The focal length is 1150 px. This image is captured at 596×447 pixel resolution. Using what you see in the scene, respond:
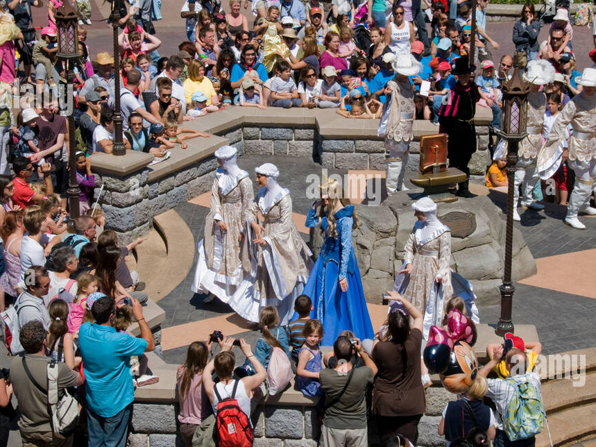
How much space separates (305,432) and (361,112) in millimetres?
7380

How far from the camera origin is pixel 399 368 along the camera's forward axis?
33.0 feet

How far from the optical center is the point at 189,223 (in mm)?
15397

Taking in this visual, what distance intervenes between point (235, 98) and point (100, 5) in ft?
31.0

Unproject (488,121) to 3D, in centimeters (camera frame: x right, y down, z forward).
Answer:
(285, -153, 1708)

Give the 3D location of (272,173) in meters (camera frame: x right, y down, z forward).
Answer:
(-0.27, -0.53, 12.24)

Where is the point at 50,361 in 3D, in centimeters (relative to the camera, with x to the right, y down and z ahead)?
(-215, 120, 1009)

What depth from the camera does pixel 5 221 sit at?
12.1 m

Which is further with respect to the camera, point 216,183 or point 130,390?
point 216,183

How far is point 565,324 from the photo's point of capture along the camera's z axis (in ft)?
41.9

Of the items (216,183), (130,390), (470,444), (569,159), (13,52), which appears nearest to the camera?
(470,444)

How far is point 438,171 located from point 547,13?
40.1 ft

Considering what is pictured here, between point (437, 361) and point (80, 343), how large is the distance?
10.5 ft

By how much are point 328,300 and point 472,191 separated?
179 inches

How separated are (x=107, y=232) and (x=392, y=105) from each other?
5094mm

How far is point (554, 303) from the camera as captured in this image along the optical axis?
43.4 feet

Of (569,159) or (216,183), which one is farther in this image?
(569,159)

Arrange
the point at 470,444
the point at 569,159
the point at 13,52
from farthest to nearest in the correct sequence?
the point at 13,52
the point at 569,159
the point at 470,444

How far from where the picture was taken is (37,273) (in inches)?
426

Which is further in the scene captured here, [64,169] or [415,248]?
[64,169]

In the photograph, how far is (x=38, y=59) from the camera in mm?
18231

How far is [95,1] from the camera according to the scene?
85.9 ft

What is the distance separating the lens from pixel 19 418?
11183 millimetres
